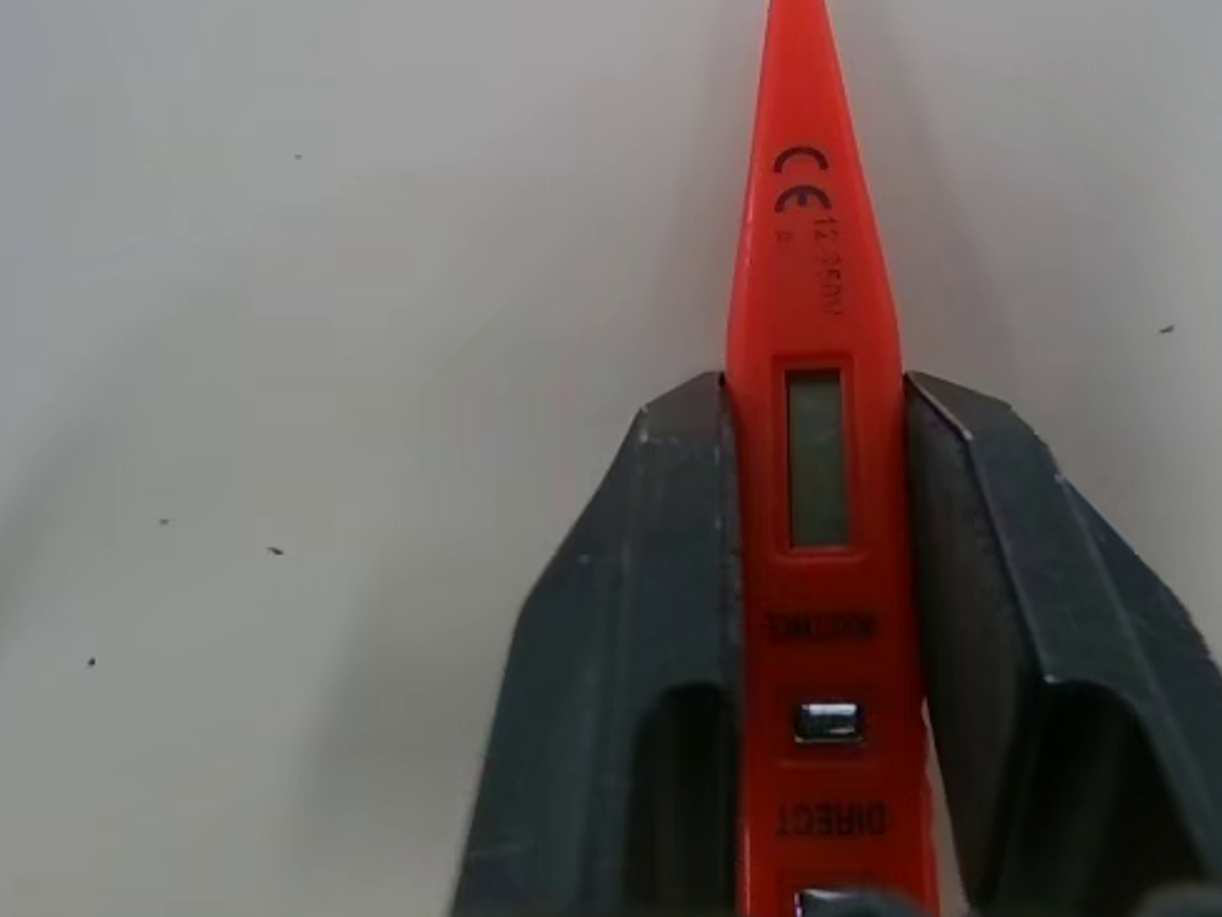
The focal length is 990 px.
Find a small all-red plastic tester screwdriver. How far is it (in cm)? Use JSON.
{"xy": [815, 381], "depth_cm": 8.8}
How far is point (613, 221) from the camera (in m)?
0.106
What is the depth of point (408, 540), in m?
0.101
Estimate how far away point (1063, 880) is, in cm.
6.5
